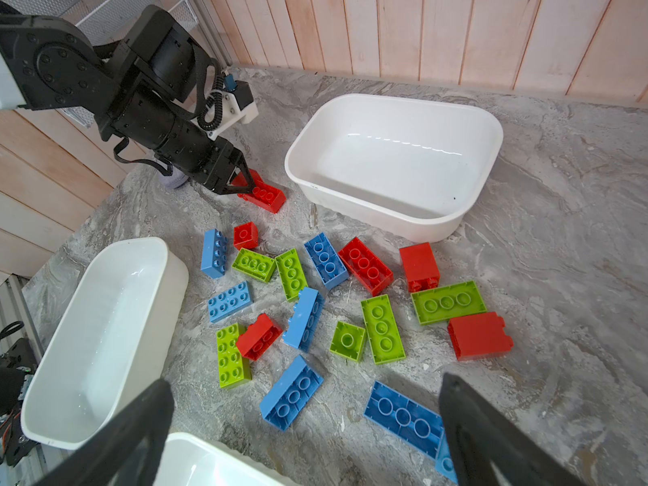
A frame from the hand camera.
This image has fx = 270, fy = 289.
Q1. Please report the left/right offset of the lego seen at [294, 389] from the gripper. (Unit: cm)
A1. Left: 0.5 cm.

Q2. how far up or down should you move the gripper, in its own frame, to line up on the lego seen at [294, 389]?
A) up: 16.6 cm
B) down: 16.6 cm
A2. B)

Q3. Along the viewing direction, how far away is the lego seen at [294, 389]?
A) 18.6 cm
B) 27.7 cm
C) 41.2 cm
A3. B)

